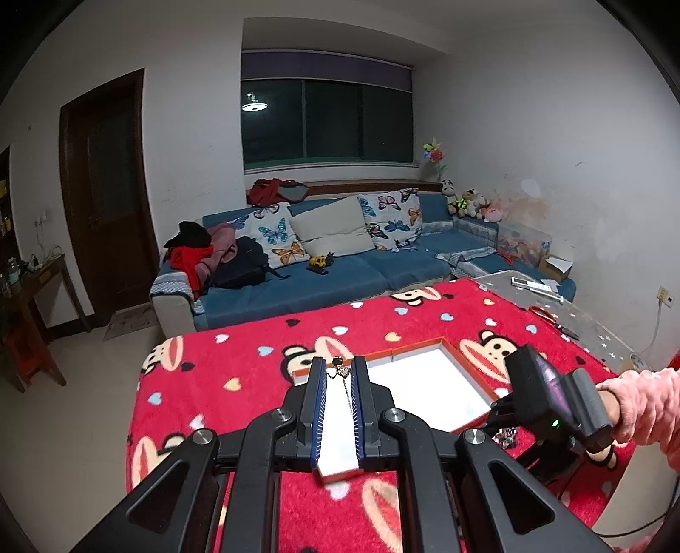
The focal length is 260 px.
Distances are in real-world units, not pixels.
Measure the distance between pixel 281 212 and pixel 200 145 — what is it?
2.814 ft

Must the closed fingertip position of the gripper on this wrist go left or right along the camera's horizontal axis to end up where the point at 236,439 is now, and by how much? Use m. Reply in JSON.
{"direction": "left", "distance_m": 0.033}

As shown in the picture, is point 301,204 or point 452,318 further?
point 301,204

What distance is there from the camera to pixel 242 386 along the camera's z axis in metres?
0.42

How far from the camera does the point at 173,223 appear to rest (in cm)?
167.0

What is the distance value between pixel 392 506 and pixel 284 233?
5.766 ft

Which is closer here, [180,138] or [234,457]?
[234,457]

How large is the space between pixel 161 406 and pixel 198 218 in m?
1.78

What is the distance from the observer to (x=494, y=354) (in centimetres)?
47.7

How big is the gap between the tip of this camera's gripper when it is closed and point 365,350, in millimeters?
391

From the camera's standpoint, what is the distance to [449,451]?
6.5 centimetres

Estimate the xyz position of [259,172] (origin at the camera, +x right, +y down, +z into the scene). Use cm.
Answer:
(-76.9, -117.4, 220.7)

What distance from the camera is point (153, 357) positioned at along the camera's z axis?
1.539 ft

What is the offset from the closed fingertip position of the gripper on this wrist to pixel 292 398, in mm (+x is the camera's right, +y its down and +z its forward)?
(-18, 5, -36)

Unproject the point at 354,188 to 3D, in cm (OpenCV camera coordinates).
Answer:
(12.6, -96.7, 222.0)

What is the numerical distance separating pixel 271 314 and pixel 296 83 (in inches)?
95.06

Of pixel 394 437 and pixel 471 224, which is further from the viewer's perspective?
pixel 471 224

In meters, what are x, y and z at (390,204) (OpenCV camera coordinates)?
(0.411, -0.751, 2.029)

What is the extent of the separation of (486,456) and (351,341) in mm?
482

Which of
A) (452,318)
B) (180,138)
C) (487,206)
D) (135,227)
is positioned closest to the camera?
(452,318)

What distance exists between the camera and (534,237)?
161.4 cm

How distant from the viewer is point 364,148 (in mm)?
2639

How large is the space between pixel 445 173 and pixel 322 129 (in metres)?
1.41

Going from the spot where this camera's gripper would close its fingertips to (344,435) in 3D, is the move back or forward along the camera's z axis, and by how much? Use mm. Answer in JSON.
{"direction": "forward", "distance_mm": 212}

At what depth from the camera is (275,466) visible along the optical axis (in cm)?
6.6

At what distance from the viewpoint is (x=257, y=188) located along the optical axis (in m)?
1.87

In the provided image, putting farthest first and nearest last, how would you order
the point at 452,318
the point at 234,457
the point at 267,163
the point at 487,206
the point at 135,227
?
the point at 267,163
the point at 487,206
the point at 135,227
the point at 452,318
the point at 234,457
